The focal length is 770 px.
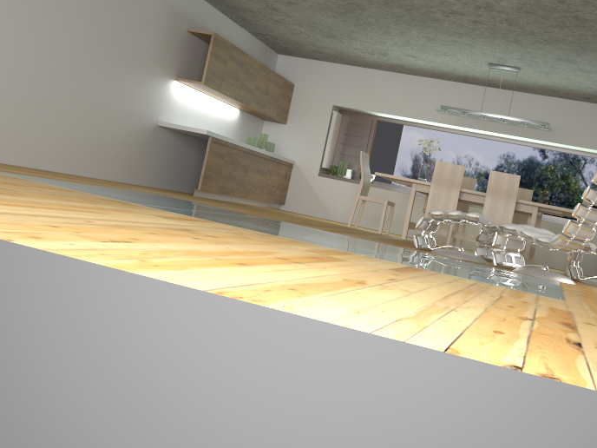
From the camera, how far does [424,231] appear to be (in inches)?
280

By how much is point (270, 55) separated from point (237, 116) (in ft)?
4.40

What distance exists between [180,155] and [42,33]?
10.4ft

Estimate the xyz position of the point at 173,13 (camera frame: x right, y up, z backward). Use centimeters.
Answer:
(-149, 249, -905)

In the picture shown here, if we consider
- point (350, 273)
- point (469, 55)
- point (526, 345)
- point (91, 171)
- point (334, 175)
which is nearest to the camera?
point (526, 345)

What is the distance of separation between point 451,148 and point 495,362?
10627 millimetres

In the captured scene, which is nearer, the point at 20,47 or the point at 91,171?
the point at 20,47

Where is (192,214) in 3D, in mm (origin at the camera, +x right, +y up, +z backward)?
(-656, 59, -4814)

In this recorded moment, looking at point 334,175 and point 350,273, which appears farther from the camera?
point 334,175

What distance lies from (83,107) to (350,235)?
10.1ft

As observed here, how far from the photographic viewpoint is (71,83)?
7586mm

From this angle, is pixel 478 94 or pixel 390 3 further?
pixel 478 94

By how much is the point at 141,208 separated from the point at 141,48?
473 centimetres

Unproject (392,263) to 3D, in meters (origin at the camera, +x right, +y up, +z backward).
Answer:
(0.50, -0.21, -4.08)

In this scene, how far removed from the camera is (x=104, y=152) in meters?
8.38

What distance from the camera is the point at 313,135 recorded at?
12119 millimetres

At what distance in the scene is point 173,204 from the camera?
5760mm

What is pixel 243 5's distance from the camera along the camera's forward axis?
374 inches

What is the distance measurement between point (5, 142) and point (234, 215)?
7.74 feet

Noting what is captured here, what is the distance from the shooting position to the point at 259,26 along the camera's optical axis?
34.5ft

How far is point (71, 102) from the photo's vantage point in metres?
7.65

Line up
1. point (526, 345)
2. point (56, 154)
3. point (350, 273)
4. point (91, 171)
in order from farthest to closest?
1. point (91, 171)
2. point (56, 154)
3. point (350, 273)
4. point (526, 345)

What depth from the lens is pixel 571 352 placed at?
192cm
